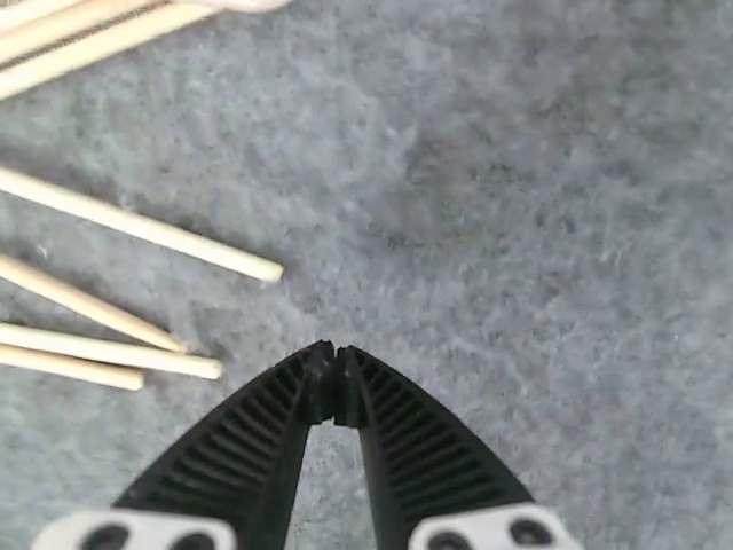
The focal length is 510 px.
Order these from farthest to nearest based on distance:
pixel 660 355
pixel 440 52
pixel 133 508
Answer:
pixel 660 355
pixel 440 52
pixel 133 508

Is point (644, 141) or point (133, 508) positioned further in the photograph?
point (644, 141)

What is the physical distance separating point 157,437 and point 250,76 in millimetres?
113

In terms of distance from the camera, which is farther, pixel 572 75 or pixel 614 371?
pixel 614 371

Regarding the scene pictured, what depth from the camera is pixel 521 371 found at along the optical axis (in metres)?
0.157

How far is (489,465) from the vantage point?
89mm

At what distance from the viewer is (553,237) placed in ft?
0.480

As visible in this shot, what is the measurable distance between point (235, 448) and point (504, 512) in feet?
0.153

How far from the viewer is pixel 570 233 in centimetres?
14.6

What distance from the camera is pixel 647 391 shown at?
0.523ft

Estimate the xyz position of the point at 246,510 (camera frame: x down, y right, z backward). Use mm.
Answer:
(36, -20, -80)

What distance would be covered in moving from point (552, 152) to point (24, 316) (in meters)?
0.160

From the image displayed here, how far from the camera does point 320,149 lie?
0.463ft

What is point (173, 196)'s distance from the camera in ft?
0.475

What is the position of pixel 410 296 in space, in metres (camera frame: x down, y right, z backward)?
(0.006, 0.010, -0.151)

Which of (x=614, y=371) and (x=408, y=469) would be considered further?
(x=614, y=371)

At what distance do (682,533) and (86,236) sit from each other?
21.0cm

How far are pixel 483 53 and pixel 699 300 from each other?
94mm

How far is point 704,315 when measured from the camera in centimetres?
15.2

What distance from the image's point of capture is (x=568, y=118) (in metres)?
0.138

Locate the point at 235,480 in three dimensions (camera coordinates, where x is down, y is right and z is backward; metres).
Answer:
(0.034, -0.023, -0.085)

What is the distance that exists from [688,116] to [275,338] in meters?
0.130

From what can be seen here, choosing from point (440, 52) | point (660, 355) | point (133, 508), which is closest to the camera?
point (133, 508)
